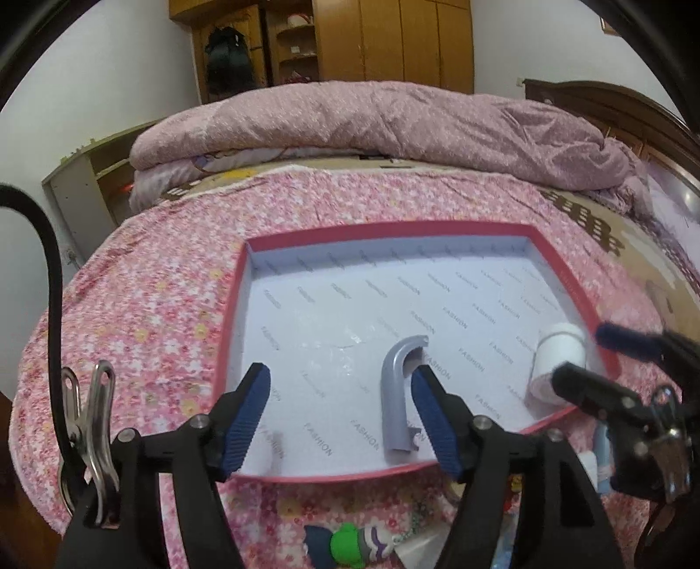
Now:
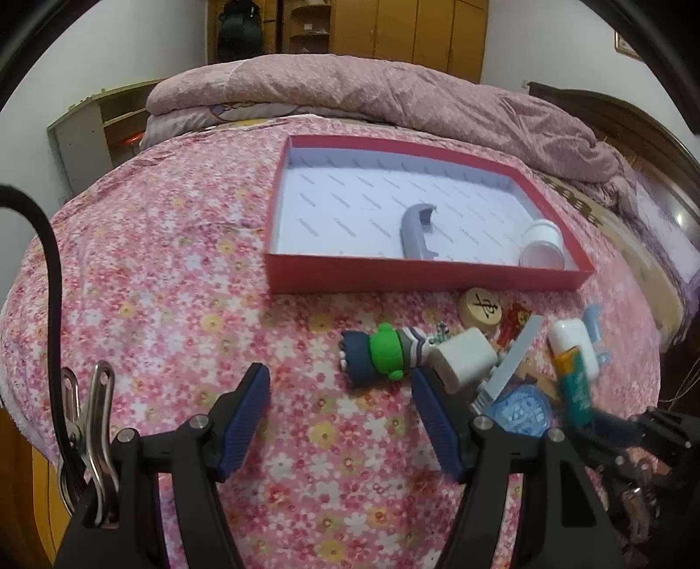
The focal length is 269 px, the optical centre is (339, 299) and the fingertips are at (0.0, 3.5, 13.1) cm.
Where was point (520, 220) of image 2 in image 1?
[538, 304]
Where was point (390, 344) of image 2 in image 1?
[348, 549]
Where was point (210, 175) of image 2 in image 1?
[173, 287]
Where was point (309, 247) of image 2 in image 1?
[272, 419]
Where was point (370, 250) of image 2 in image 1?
[343, 418]
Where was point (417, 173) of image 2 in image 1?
[411, 259]
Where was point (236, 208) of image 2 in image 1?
[195, 353]
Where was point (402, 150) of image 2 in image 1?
[389, 233]
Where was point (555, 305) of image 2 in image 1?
[568, 426]
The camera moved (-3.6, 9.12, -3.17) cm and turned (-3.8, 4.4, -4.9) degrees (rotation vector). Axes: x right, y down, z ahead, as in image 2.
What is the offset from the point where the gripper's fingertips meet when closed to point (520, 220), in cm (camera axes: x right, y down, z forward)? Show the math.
Match in image 1: (538, 304)
Lens distortion: too large to triangulate
Depth by eye: about 23.5 cm
Right of the camera: about 19.7 cm
Down from the camera: about -8.6 cm
From the fingertips = (right, down, depth) - fingertips = (19.7, -8.6, 23.5) - (0.0, 3.5, 13.1) = (19.7, -12.1, 10.4) cm
Between the fingers? no
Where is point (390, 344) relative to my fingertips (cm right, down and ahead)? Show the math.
Match in image 1: (348, 549)
Lens distortion: too large to triangulate
Depth by eye: about 12.4 cm
Right of the camera = (x - centre x) * depth / focal length = (390 - 339) * 12.4 / 269 = 2.4 cm
Down from the camera = (y - centre y) * depth / focal length = (344 - 299) * 12.4 / 269 = 2.1 cm
From the fingertips = (right, down, depth) - fingertips = (2.4, 2.1, 12.4) - (0.0, 3.5, 13.1) = (2.4, -1.4, -0.7) cm
Between the fingers? maybe
